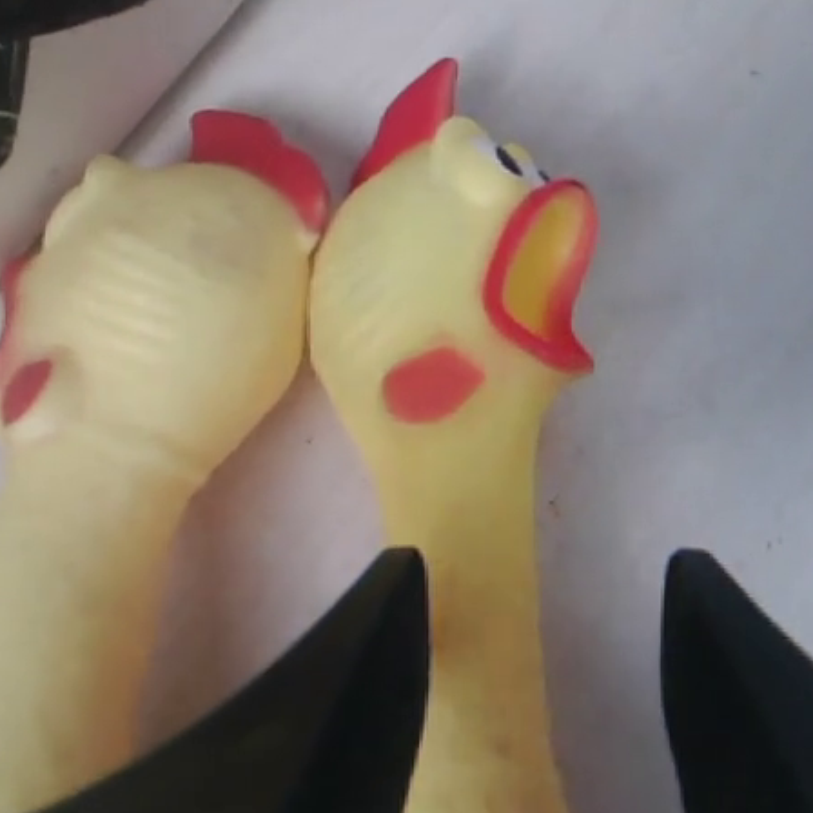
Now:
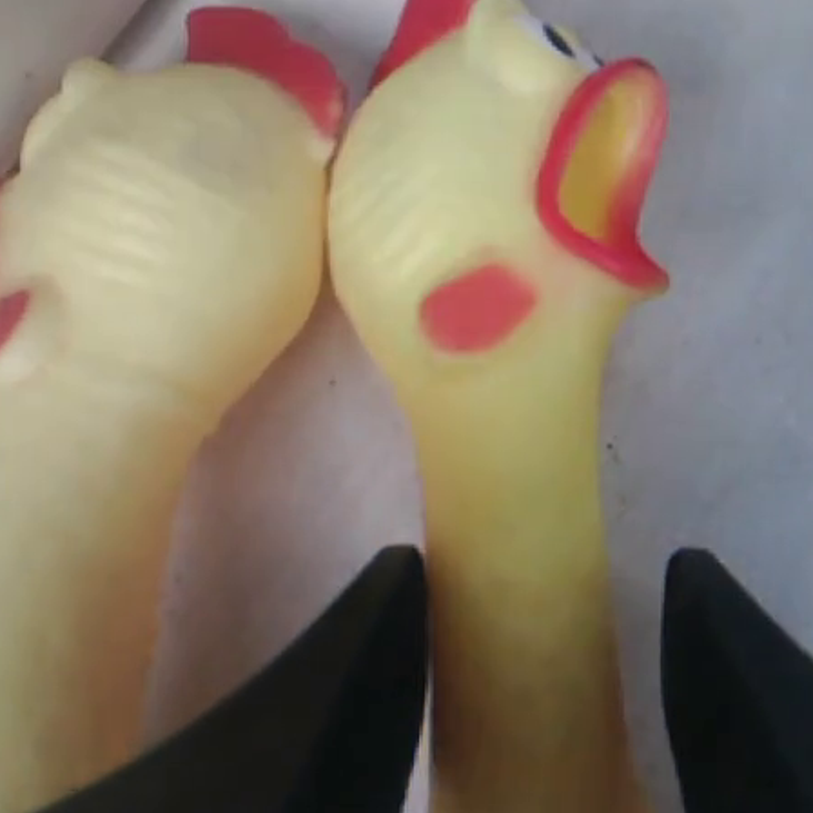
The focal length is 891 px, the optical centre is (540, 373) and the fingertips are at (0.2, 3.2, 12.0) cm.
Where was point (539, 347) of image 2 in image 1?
[484, 418]
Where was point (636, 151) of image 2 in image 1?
[570, 256]
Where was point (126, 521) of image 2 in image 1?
[129, 562]
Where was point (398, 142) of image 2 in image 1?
[371, 240]
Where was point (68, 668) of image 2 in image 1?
[79, 687]
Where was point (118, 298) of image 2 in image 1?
[129, 368]
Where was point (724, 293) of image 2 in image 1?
[650, 369]
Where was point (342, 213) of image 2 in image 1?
[321, 297]
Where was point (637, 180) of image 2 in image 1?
[571, 280]
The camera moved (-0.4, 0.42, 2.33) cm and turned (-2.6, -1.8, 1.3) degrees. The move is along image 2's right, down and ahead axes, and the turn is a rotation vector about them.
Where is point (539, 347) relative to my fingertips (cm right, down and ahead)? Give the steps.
Match in image 1: (484, 418)
Lens distortion: small
Without the rotation = (484, 418) rotated by (2.6, 1.8, -1.3) degrees = (513, 378)
Disparity in y = 378 - 347 = 31 px
Pixels from centre = 378 - 373 = 5 px
Depth = (focal length * move down - pixels from centre * move ahead) / disparity = (891 * 0.42 - 5 * 2.33) / 31 = (374.22 - 11.65) / 31 = 362.57 / 31 = 11.7 cm
Right of the camera = (x - centre x) * depth / focal length = (539 - 540) * 11.7 / 891 = 0.0 cm
Down from the camera = (y - centre y) * depth / focal length = (347 - 373) * 11.7 / 891 = -0.3 cm
Offset = (right, down, depth) - fingertips = (0.0, -0.3, 11.7) - (0.2, 3.2, 12.0) = (-0.2, -3.5, -0.3) cm
Between the fingers? no
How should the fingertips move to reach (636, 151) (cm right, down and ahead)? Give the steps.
Match in image 1: (570, 256)
Lens distortion: small
Without the rotation = (570, 256) rotated by (2.6, 1.8, -1.3) degrees = (595, 213)
Disparity in y = 213 - 151 = 62 px
Pixels from centre = 213 - 373 = -160 px
Depth = (focal length * move down - pixels from centre * move ahead) / disparity = (891 * 0.42 - (-160) * 2.33) / 62 = (374.22 - (-372.8)) / 62 = 747.02 / 62 = 12.0 cm
Right of the camera = (x - centre x) * depth / focal length = (636 - 540) * 12.0 / 891 = 1.3 cm
Down from the camera = (y - centre y) * depth / focal length = (151 - 373) * 12.0 / 891 = -3.0 cm
Offset = (right, down, depth) - fingertips = (1.3, -3.0, 12.0) - (0.2, 3.2, 12.0) = (1.1, -6.2, 0.0) cm
Between the fingers? no
